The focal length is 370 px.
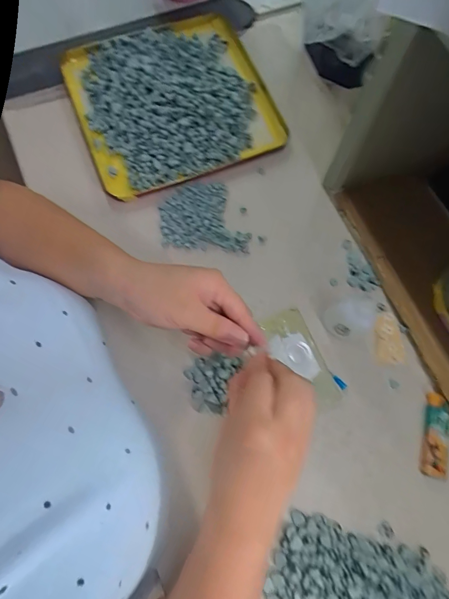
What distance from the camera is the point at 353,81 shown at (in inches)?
20.11

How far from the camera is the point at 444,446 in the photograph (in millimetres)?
367

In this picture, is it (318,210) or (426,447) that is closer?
(426,447)

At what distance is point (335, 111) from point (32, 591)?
0.582 m

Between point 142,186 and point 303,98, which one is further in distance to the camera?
point 303,98

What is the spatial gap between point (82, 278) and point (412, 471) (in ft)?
1.192

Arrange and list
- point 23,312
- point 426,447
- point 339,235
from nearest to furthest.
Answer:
1. point 23,312
2. point 426,447
3. point 339,235

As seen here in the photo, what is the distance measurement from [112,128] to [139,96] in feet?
0.170

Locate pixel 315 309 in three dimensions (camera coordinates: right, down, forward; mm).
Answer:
(101, 11, 413)

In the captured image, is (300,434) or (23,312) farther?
(23,312)

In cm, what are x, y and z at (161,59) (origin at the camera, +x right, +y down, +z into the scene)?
(-8.4, -32.1, 50.0)

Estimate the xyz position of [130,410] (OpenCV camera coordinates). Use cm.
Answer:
(-8.0, 9.4, 31.8)

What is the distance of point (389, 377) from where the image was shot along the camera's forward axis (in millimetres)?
394

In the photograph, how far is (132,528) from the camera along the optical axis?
26.1 cm

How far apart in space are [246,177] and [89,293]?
24.2 centimetres

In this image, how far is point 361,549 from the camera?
0.343m

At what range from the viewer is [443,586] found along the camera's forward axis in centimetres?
33.5

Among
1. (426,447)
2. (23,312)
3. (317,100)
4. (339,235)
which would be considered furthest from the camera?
(317,100)

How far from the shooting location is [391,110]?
1.475ft

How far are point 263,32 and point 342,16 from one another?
171 millimetres

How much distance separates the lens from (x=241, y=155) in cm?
46.8

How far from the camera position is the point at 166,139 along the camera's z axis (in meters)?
0.457

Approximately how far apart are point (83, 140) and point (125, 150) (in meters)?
0.060
